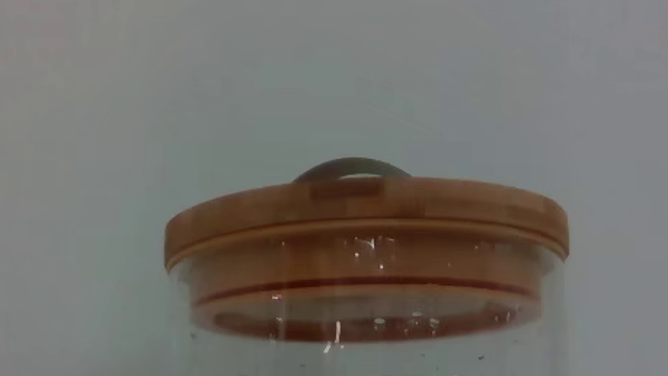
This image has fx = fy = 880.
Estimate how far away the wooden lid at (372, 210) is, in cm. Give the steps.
Real size ≈ 12.8 cm
Edges: (177, 216), (559, 206)
Apparent size = √((559 - 177)² + (216 - 206)²) = 382 px
Distance = focal length · real size / apparent size = 880 · 12.8 / 382 = 29.5 cm
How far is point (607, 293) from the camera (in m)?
0.54
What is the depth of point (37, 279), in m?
0.43
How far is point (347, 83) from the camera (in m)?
0.48
